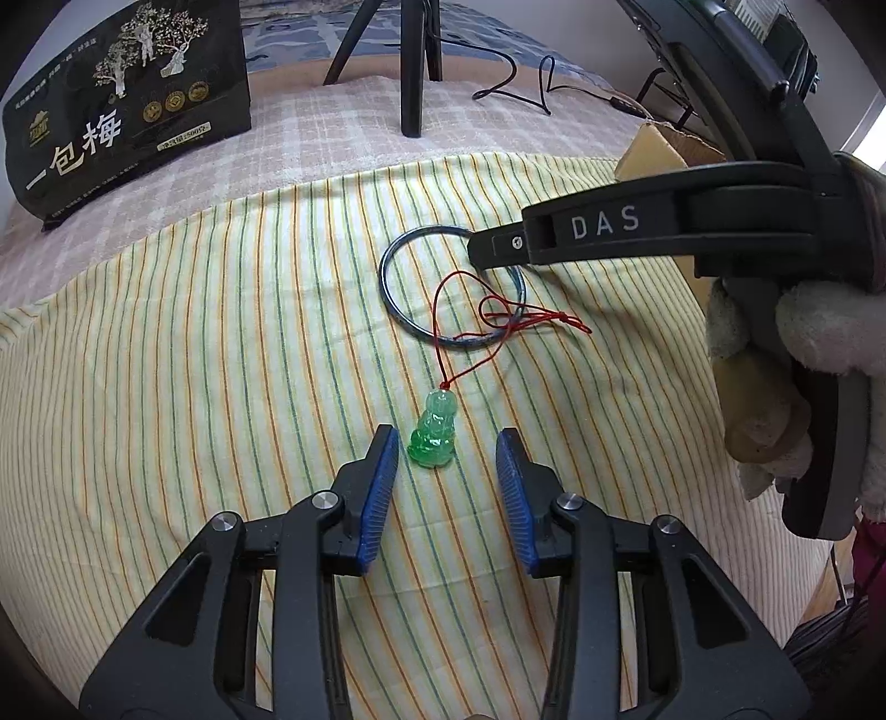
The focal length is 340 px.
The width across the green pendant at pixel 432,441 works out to 1.4 cm.
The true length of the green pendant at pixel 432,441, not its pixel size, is 3.0 cm.
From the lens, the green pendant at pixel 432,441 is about 12.4 cm away.
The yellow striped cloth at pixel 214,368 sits 11.8 cm from the camera.
